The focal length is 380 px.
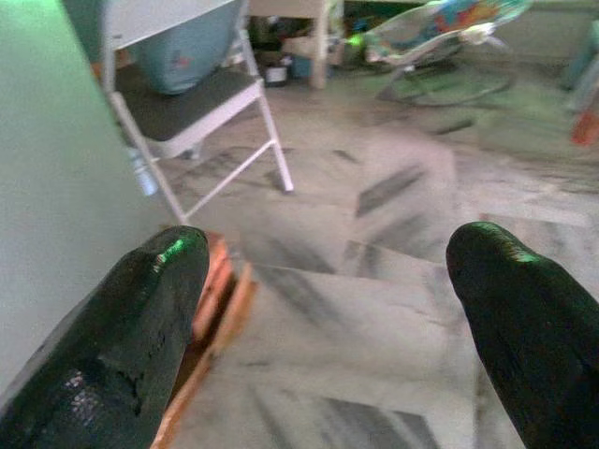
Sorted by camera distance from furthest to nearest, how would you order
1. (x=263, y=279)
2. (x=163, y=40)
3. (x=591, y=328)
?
(x=263, y=279), (x=163, y=40), (x=591, y=328)

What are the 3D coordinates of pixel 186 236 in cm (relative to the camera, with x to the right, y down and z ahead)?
(-2.7, 0.4, 9.0)

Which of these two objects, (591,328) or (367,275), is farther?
(367,275)

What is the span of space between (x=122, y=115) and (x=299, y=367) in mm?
652

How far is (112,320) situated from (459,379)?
914 mm

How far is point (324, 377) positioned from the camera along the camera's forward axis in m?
0.83

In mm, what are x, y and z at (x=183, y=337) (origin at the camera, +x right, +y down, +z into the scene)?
(-26, 27, 87)

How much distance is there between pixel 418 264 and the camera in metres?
1.03

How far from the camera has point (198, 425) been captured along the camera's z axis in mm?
781

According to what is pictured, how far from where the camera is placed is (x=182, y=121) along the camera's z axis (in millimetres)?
853

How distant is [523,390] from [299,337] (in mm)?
860

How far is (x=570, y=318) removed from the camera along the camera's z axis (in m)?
0.06

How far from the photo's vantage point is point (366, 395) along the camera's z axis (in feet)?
2.65

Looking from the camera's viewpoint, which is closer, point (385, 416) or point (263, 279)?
point (385, 416)

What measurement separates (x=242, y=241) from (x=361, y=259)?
1.138ft

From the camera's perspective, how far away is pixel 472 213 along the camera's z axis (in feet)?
3.84

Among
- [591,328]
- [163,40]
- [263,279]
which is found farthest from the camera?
[263,279]

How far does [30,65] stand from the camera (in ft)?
1.51

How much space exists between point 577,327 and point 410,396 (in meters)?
0.85

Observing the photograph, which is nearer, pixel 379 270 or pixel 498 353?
pixel 498 353

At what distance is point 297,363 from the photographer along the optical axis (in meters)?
0.85

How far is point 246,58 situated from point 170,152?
374 mm

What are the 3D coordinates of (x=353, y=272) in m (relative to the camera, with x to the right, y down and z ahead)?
(0.146, 0.139, 1.020)
